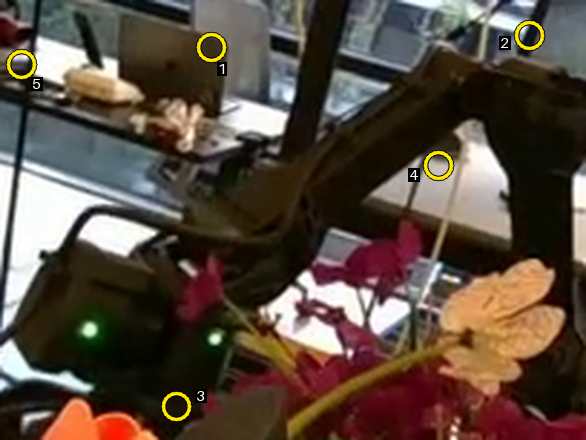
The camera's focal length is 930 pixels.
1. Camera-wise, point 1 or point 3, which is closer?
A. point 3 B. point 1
A
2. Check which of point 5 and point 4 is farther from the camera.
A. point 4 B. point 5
B
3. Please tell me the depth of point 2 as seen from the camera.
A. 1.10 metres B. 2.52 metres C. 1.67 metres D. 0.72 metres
A
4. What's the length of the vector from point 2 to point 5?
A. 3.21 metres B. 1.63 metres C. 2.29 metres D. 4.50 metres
B
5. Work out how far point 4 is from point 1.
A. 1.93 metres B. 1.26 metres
B
